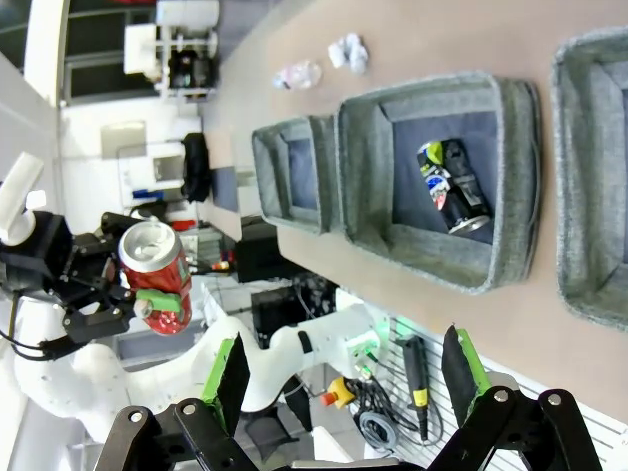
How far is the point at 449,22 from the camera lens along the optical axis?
39.4 cm

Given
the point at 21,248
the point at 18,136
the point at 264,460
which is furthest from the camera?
the point at 18,136

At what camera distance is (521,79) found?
0.328 meters

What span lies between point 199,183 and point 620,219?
2.180 metres

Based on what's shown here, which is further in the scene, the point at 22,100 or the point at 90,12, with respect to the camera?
the point at 90,12

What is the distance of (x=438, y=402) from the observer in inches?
28.01

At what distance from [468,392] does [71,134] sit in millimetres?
6373

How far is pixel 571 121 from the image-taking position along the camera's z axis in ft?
0.755

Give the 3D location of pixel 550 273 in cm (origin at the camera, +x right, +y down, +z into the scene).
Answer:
(25.4, 3.9, 33.6)

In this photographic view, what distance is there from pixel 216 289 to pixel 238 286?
0.801ft

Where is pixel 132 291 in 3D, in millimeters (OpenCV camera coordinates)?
(-160, 48, 294)

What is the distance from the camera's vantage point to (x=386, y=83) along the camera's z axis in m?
0.528

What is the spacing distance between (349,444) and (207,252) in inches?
57.01

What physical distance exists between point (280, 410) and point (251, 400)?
2.232m

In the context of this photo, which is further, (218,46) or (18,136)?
(218,46)

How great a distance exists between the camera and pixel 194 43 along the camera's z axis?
461.3cm

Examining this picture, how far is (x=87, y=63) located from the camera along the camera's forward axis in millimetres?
4657

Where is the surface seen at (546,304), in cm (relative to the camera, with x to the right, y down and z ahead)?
(25.6, 7.4, 34.3)

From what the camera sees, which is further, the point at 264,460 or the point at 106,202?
the point at 106,202

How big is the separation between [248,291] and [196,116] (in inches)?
163.56

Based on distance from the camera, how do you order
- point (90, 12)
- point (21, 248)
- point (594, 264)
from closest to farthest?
point (21, 248), point (594, 264), point (90, 12)

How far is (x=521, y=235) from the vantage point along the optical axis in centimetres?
32.5

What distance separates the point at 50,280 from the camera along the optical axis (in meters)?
0.266
